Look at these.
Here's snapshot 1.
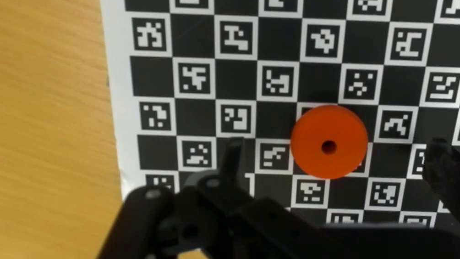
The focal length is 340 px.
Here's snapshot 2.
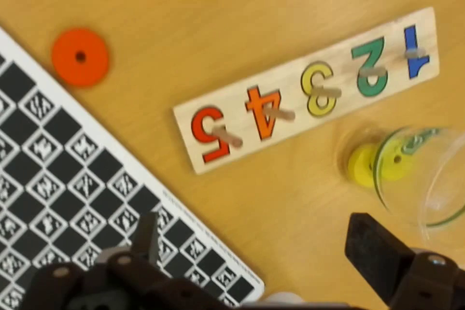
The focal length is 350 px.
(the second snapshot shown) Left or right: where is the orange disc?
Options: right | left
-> left
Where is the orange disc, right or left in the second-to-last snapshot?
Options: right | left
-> right
